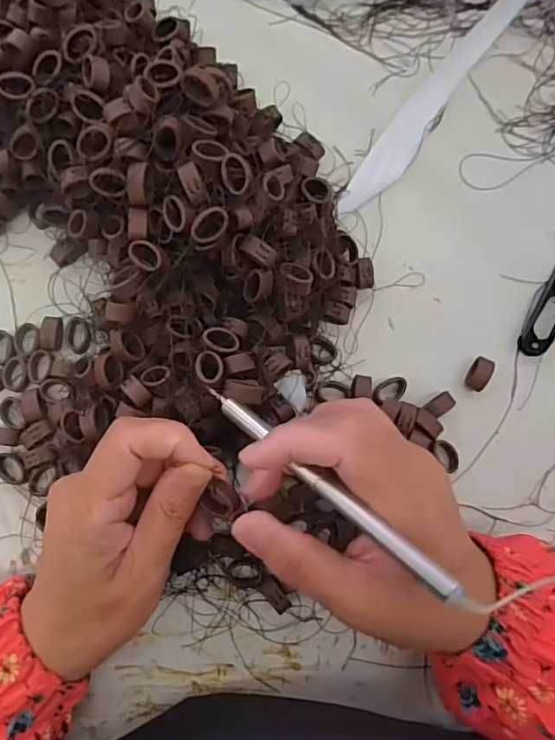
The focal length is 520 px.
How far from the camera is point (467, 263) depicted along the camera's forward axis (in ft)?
1.154

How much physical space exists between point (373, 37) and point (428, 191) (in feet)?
0.376

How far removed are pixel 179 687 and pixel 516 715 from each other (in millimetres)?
173

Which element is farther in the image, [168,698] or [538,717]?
[168,698]

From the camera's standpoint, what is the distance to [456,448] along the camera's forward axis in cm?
32.8

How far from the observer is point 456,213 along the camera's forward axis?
35.3 centimetres

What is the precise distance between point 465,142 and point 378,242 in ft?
0.285

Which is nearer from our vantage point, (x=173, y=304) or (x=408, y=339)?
(x=173, y=304)

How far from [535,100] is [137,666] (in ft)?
1.429

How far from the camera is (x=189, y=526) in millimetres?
252

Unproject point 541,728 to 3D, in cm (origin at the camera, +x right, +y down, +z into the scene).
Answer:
(11.2, 15.4, 22.3)

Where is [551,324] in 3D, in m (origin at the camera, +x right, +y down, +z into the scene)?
(0.169, -0.027, 0.342)

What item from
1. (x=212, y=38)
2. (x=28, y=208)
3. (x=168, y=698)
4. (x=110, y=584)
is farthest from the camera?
(x=212, y=38)

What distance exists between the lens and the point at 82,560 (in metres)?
0.206

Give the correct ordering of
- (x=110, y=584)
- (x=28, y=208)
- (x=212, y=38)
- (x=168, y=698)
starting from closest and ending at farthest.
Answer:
(x=110, y=584) → (x=168, y=698) → (x=28, y=208) → (x=212, y=38)

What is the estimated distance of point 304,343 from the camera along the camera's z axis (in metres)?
0.313

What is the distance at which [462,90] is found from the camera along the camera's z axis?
370 millimetres

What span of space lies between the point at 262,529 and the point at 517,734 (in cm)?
14.8

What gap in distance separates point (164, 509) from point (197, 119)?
0.683ft

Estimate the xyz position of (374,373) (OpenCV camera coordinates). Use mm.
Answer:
(60, 4, 334)

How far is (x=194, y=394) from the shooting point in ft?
0.923

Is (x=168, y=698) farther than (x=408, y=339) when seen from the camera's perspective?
No

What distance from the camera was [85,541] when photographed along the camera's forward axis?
0.670 feet
